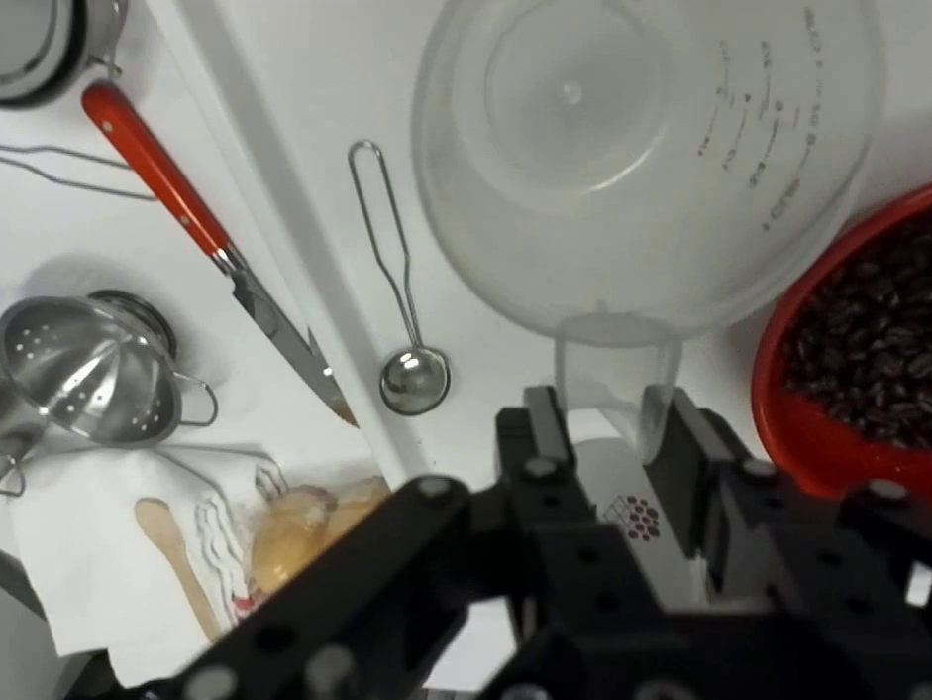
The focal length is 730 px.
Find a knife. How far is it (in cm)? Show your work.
Location: (159, 168)
Edges: (91, 85), (346, 421)
Apparent span = √((346 - 91)² + (421 - 85)²) = 422 px
Physical span ≈ 20.4 cm
Distance from the camera = focal length · physical span / apparent span = 730 · 20.4 / 422 = 35.3 cm
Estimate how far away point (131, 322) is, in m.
0.37
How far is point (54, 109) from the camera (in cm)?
33.6
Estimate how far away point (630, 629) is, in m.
0.08
